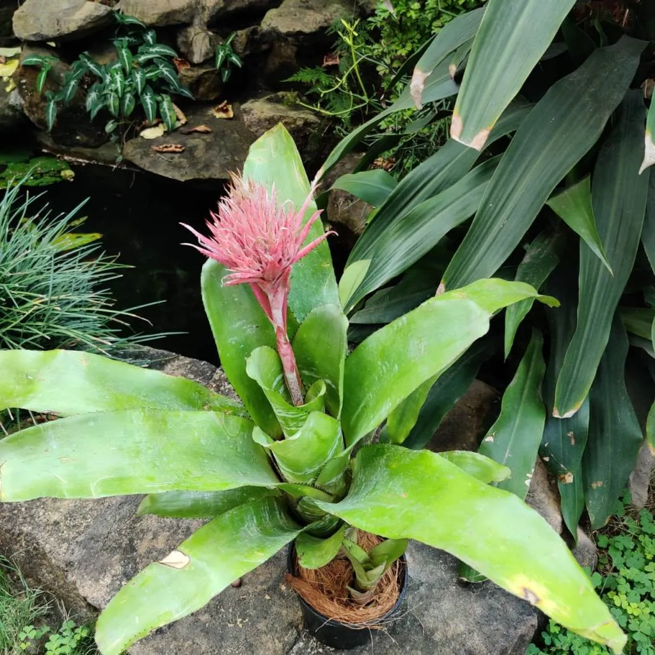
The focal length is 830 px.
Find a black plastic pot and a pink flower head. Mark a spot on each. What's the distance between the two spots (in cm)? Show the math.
Black plastic pot: at (338, 627), depth ≈ 107.2 cm
Pink flower head: at (261, 252), depth ≈ 84.3 cm
Difference across the image ≈ 47.4 cm
Depth difference = 107.2 - 84.3 = 22.9 cm
Total distance = √(difference across the image² + depth difference²) = √(47.4² + 22.9²) = 52.6 cm
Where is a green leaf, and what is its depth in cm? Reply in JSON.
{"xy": [618, 247], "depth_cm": 112.3}
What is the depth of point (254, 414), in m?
0.959
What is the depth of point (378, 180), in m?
1.368
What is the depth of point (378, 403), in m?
0.915
